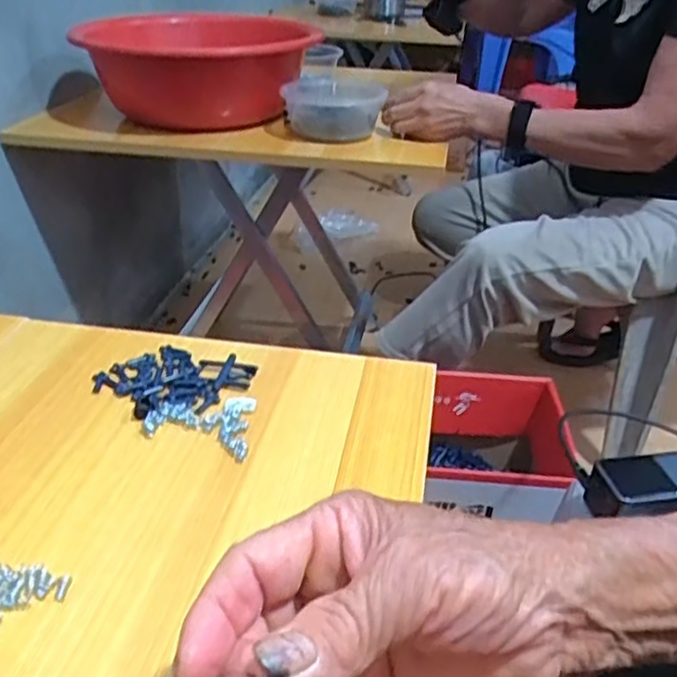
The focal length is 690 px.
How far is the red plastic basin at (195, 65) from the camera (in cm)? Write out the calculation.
Edges: (67, 39), (322, 39)
Physical size ≈ 37.0 cm
Size in pixels = 322 − 67 = 255 px
Depth = focal length × physical size / size in pixels = 690 × 37.0 / 255 = 100.1 cm
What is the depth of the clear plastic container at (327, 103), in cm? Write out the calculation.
Edges: (280, 90), (385, 101)
Physical size ≈ 14.9 cm
Size in pixels = √((385 − 280)² + (101 − 90)²) = 106 px
Depth = focal length × physical size / size in pixels = 690 × 14.9 / 106 = 97.0 cm
